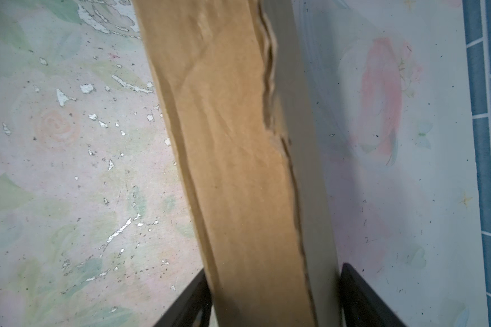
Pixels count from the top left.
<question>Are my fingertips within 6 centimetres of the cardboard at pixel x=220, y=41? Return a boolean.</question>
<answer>false</answer>
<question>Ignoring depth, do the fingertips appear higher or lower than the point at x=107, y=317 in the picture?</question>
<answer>higher</answer>
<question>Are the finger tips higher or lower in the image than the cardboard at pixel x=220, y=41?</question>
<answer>lower</answer>
